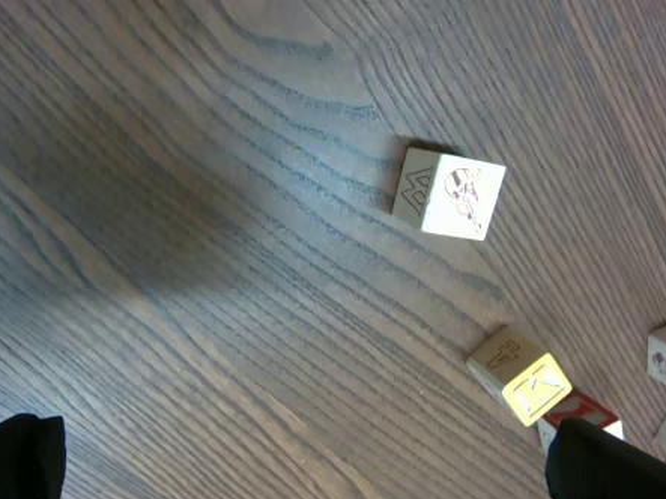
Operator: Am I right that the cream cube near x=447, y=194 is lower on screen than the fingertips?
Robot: No
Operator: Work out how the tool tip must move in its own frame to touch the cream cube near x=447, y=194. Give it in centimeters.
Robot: Right 6.3cm; up 1.5cm; forward 11.3cm
